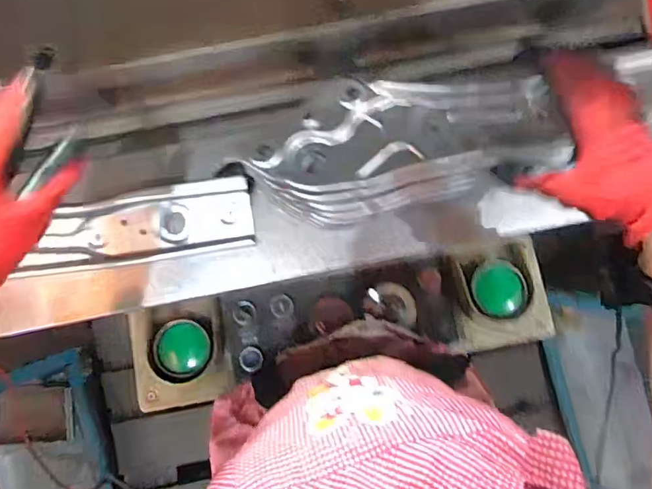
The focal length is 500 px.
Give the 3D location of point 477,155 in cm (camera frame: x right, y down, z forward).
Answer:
(13.6, -8.0, 44.9)

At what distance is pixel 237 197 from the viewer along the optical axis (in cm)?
53.6

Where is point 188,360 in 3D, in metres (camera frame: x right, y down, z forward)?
(-0.192, 0.163, 0.699)

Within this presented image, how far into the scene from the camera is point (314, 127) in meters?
0.46

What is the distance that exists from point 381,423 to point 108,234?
1.208ft

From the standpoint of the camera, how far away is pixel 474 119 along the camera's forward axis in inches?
18.30

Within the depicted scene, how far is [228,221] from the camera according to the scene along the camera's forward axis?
53.6cm

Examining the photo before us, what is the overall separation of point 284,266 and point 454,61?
28.8 centimetres

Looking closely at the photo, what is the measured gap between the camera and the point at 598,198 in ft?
1.20

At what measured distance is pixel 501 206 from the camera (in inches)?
24.39

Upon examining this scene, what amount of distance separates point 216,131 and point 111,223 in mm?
150

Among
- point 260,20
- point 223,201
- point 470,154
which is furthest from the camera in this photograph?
point 260,20

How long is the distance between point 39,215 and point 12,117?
0.207 ft

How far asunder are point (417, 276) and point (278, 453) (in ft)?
1.37

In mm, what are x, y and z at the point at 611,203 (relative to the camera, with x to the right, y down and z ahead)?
(205, -30, 361)

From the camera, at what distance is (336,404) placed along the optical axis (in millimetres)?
351

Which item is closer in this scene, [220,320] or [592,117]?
[592,117]

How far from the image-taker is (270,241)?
54.0cm

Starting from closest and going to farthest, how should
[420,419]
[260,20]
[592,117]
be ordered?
[420,419], [592,117], [260,20]

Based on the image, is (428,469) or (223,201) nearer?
(428,469)

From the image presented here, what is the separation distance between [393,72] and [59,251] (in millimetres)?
406

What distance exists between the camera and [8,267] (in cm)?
30.8

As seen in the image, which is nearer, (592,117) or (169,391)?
(592,117)
